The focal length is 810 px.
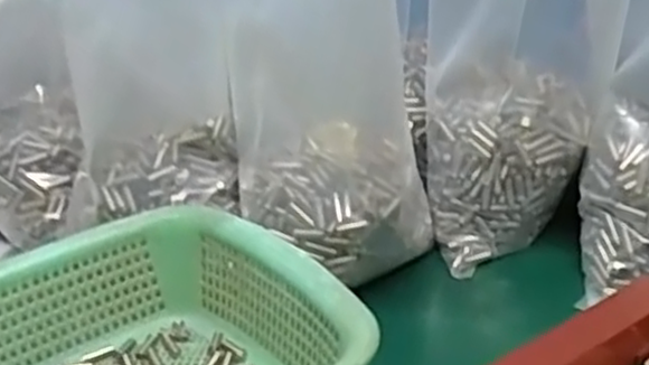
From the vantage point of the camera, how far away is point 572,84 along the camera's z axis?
574 millimetres

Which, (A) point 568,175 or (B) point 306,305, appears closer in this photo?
(B) point 306,305

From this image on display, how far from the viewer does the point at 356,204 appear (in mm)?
502

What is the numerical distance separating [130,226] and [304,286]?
13.4 centimetres

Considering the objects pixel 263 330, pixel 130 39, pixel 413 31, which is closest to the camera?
pixel 263 330

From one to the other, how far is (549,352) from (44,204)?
1.268ft

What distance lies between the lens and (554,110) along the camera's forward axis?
0.547 m

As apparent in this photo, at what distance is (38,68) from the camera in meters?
0.634

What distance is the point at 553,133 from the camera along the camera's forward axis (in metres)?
0.531

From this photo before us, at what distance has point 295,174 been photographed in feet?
1.719

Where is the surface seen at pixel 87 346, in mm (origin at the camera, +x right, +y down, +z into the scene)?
(-144, 100, 500)

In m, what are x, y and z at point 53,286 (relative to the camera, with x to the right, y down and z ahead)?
(-0.160, 0.061, 0.488)

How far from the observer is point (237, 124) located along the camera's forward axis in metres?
0.548

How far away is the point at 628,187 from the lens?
492mm

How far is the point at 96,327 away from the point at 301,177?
15.7 cm

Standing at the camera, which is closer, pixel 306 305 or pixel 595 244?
pixel 306 305

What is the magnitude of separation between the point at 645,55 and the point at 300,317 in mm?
257

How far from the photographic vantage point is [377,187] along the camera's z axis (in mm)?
515

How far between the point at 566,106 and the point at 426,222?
0.408ft

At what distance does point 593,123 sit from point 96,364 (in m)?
0.346

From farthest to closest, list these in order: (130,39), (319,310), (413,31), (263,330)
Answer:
(413,31) > (130,39) > (263,330) > (319,310)

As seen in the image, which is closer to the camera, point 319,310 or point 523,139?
point 319,310

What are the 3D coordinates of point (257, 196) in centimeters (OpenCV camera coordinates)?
(-4.2, 0.9, 52.0)
